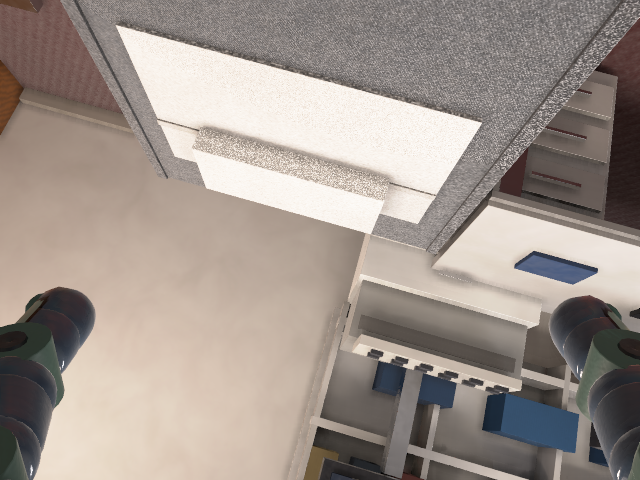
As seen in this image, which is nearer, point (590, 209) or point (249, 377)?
point (590, 209)

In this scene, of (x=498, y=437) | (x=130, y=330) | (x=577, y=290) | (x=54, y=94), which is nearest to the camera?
(x=577, y=290)

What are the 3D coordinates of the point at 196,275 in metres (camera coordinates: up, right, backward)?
(-0.208, -0.724, -2.993)

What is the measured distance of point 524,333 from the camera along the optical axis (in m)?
2.14

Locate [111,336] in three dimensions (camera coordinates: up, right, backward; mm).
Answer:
(-539, -1165, -2854)

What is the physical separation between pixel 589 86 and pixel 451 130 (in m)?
0.87

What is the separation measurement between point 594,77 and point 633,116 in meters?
0.38

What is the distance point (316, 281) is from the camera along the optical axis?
3.02 metres

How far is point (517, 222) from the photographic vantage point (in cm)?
156.9

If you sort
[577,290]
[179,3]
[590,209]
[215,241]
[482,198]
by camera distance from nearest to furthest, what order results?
[179,3]
[482,198]
[590,209]
[577,290]
[215,241]

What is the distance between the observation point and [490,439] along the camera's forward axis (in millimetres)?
2631

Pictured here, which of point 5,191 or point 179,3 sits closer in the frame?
point 179,3

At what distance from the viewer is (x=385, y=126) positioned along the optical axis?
130.1 cm

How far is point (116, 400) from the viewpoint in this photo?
2.74 metres

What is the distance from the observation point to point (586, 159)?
169.6cm

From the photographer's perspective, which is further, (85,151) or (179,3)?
(85,151)

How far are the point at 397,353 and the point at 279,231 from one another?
1355 mm

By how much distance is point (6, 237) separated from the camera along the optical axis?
301.2 centimetres

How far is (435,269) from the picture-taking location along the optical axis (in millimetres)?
2153

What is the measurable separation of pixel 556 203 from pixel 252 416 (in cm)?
190.5

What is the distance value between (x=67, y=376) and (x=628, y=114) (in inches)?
117.35

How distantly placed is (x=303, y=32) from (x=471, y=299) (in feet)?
4.60

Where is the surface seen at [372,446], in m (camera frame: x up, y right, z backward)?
(-1.048, 0.266, -2.592)
